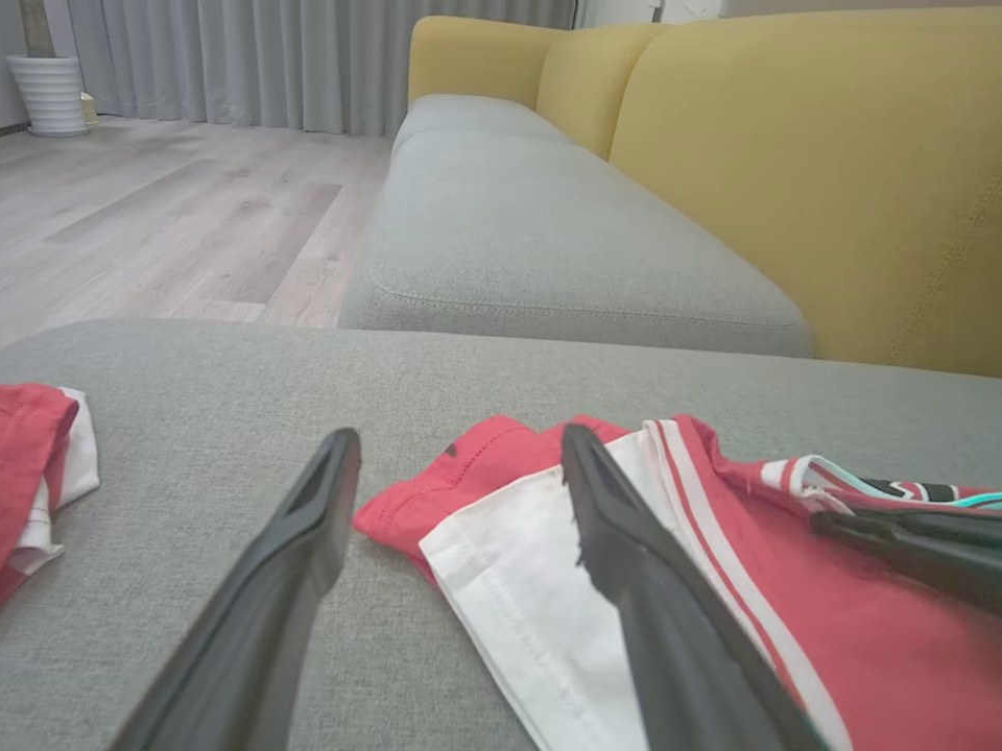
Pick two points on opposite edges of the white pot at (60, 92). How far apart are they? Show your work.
Actual size: about 29.0 cm
Opposite edges: (23, 98), (82, 90)
Size in pixels = sqrt((82 - 23)^2 + (98 - 90)^2) = 60 px
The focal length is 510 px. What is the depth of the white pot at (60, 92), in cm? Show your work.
Distance = focal length * actual size / size in pixels = 510 * 29.0 / 60 = 246.5 cm
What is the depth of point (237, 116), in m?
3.363
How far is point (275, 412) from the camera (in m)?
0.288
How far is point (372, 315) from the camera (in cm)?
56.0
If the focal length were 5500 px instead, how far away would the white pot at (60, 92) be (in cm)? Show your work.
Distance = focal length * actual size / size in pixels = 5500 * 29.0 / 60 = 2658.3 cm
